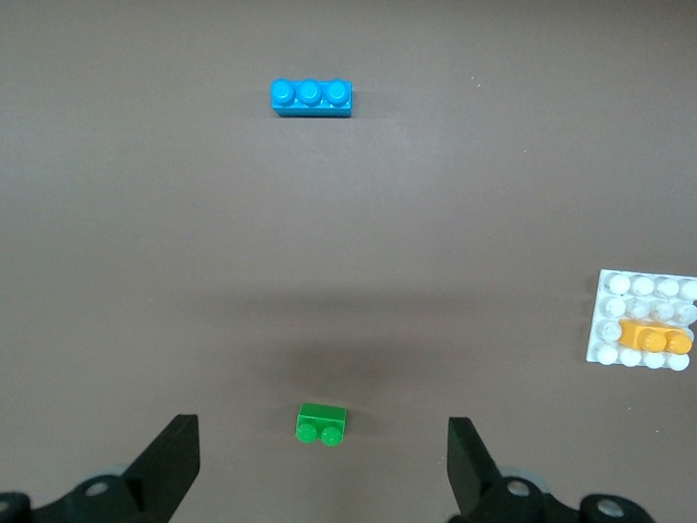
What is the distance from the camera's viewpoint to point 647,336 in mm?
532

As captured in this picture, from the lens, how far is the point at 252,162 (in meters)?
0.54

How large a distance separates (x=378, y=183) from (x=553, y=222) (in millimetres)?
236

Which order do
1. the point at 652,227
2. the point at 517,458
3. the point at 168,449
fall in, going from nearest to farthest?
1. the point at 168,449
2. the point at 652,227
3. the point at 517,458

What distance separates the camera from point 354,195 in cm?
54.9

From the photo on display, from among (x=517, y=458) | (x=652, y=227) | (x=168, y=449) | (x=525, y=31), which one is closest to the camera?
(x=168, y=449)

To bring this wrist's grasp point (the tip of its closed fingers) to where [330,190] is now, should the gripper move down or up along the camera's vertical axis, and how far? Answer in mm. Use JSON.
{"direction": "up", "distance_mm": 161}

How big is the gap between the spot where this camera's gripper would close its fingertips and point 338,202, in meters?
0.41

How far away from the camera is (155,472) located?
0.12 metres

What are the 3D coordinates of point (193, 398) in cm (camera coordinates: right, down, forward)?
(-22.3, 18.5, 59.0)

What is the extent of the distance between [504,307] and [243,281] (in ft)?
1.16

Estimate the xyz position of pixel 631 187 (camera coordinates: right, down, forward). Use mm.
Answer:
(362, -102, 543)

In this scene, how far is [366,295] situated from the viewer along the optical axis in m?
0.57

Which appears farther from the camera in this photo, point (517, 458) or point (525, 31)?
point (517, 458)

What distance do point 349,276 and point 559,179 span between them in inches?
11.82

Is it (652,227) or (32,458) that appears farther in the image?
(32,458)

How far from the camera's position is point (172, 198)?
551 millimetres

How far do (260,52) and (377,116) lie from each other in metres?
0.17

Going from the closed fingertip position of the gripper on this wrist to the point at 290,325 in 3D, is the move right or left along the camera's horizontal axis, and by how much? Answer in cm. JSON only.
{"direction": "left", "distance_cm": 7.3}

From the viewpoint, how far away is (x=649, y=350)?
0.54 m

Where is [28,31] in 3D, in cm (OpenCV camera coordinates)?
(-40.2, -29.3, 52.4)

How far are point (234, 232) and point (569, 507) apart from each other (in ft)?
1.67

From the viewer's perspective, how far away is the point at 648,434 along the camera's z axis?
591mm

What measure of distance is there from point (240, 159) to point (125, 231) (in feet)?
0.60

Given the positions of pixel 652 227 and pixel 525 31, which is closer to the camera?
pixel 525 31

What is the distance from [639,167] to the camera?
0.54 metres

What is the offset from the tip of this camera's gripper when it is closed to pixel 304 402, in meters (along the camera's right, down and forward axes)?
(-0.056, 0.128, 0.424)
